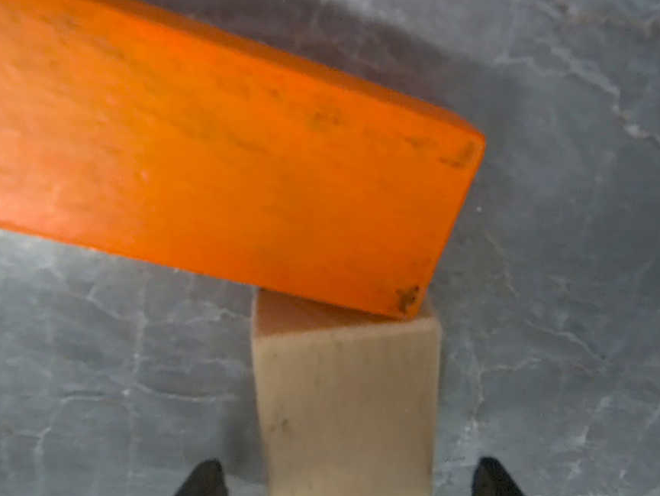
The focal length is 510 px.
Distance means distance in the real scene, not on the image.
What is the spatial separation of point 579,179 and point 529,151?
0.012 metres

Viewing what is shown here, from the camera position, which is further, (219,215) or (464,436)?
(464,436)

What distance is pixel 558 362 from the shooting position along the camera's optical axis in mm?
107

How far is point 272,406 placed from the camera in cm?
8.0

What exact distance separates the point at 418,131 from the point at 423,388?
39 mm

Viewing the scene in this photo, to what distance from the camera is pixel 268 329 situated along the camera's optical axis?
77 mm

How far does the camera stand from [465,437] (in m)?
0.113

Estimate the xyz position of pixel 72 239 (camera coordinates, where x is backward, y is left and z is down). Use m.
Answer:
(-0.069, 0.033, -0.001)

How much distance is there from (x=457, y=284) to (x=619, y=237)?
1.26 inches

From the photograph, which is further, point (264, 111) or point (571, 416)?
point (571, 416)

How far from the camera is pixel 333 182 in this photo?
0.069 metres

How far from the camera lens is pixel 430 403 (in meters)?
0.083

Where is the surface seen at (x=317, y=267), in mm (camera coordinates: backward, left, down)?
(-74, 2, 2)

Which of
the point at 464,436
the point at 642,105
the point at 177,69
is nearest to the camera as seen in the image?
the point at 177,69

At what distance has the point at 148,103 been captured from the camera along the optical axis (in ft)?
0.204

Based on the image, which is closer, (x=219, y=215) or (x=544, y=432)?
(x=219, y=215)

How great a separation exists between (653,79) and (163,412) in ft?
0.335

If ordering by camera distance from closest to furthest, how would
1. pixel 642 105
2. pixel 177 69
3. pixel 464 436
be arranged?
pixel 177 69, pixel 642 105, pixel 464 436

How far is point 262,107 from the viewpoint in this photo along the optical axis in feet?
0.210

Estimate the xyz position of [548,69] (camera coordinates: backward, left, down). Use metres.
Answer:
(-0.079, -0.035, -0.027)

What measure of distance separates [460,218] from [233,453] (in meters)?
0.062

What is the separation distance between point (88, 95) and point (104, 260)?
30 mm

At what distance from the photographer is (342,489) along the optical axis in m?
0.088
